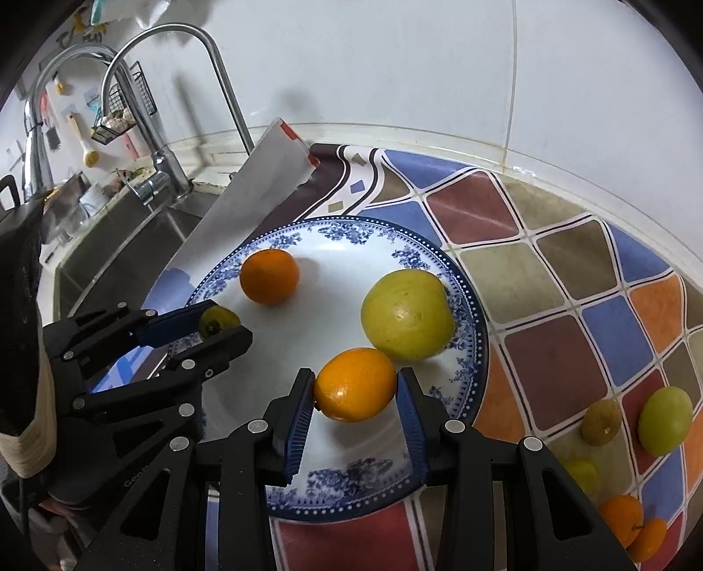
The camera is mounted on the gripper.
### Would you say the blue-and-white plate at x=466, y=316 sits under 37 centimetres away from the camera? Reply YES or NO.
YES.

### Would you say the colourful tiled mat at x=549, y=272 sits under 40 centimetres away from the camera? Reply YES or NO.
YES.

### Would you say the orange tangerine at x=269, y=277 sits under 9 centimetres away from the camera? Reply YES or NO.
NO.

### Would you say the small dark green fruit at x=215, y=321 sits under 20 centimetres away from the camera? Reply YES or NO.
YES.

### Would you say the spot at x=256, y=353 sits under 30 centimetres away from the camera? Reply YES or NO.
YES.

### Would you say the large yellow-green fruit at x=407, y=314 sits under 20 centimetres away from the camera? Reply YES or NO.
YES.

